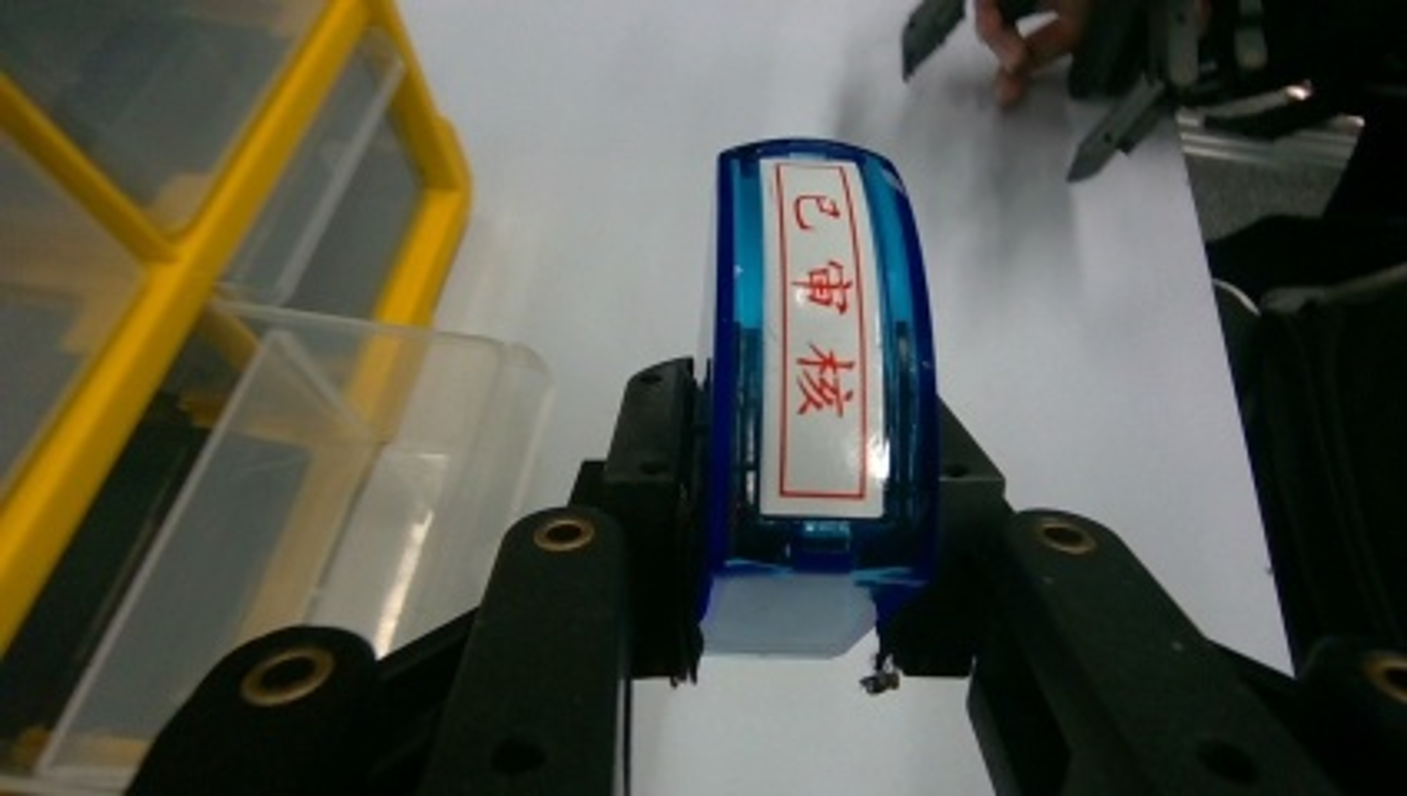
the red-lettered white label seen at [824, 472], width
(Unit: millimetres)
12 millimeters

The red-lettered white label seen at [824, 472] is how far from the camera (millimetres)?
70 millimeters

